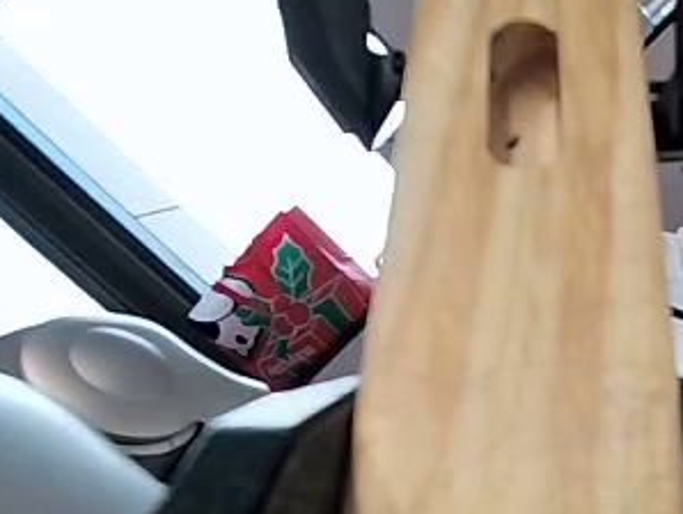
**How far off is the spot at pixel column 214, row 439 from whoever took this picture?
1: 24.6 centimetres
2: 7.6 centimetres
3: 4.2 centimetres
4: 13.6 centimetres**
2: 7.6 centimetres

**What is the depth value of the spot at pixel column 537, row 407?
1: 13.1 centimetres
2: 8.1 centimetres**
2: 8.1 centimetres

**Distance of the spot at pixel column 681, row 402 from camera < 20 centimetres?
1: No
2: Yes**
2: Yes

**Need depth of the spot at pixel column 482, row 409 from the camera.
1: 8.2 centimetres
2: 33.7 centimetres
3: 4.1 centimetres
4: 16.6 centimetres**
1: 8.2 centimetres

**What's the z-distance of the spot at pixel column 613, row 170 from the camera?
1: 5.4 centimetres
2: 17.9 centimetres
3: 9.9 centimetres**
3: 9.9 centimetres

